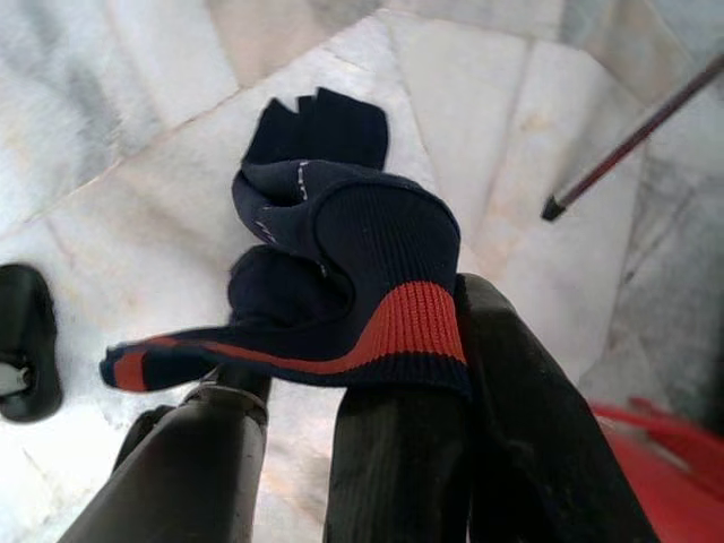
Compute the depth of the spot at column 66, row 516 in camera coordinates.
=> It's roughly 587 mm from the lens.
Range to the spot at column 126, row 287?
=> Approximately 587 mm.
i need the depth for the spot at column 178, row 226
=> Its depth is about 598 mm.
In the actual world, the spot at column 306, row 98 is how far from the spot at column 126, row 287?
=> Roughly 343 mm.
Say whether the spot at column 118, row 413 is located less than 400 mm from the camera that shot this. Answer yes or no.
=> No.
Less than 1100 mm between the lens and the spot at column 26, row 223? Answer yes or no.
=> Yes.
Estimate depth: the spot at column 306, row 98.
=> Roughly 624 mm.
